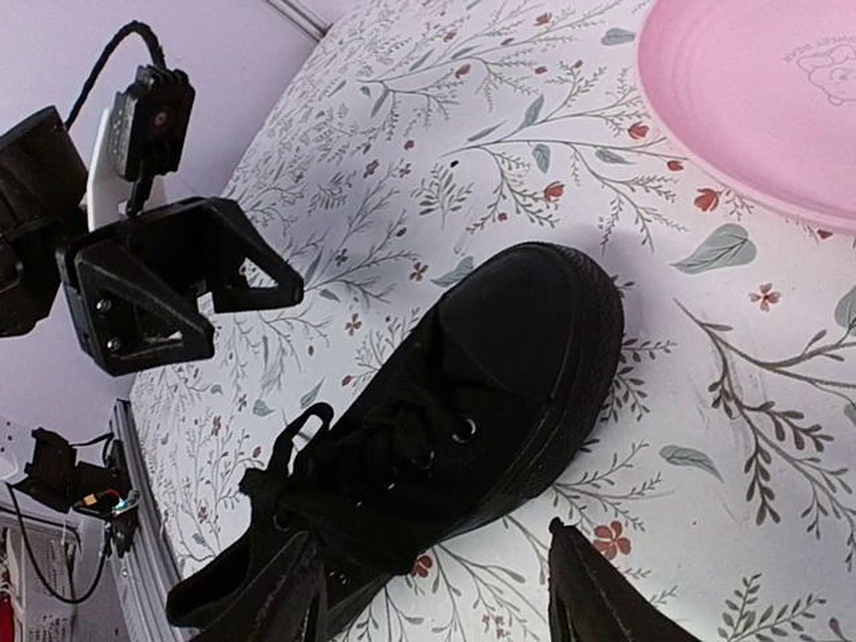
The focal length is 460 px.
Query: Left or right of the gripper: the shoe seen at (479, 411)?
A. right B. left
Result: A. right
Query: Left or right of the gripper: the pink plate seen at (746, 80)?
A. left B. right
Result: B. right
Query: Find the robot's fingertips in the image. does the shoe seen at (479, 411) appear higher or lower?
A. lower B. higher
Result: B. higher
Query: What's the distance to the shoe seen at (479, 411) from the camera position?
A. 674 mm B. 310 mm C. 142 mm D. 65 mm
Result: C. 142 mm
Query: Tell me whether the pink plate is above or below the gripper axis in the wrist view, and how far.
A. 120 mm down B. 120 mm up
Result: B. 120 mm up
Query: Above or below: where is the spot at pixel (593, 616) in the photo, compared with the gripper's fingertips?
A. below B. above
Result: A. below
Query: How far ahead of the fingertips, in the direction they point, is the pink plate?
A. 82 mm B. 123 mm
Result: B. 123 mm
